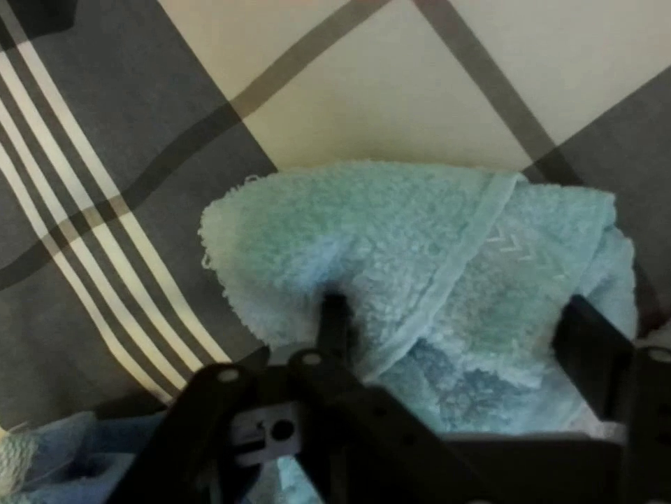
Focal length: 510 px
Question: How far does pixel (10, 132) lie from the point of view of this shot? (in cm) Roughly is fine.
Answer: About 21 cm

Question: camera to the point at (426, 259) distance pls
(in cm) Roughly is fine.
Answer: About 15 cm

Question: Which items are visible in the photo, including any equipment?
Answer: Cloths, patterned fabric and a black gripper.

Question: Which of the two, pixel (482, 366) or pixel (541, 474), is further from the camera?
Answer: Pixel (482, 366)

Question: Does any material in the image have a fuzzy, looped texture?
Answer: Yes, there is material with a fuzzy, looped texture.

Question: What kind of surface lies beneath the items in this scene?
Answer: A plaid fabric surface.

Question: how far between pixel (41, 336) and the point at (426, 259)
(in cm) Roughly is fine.
Answer: About 16 cm

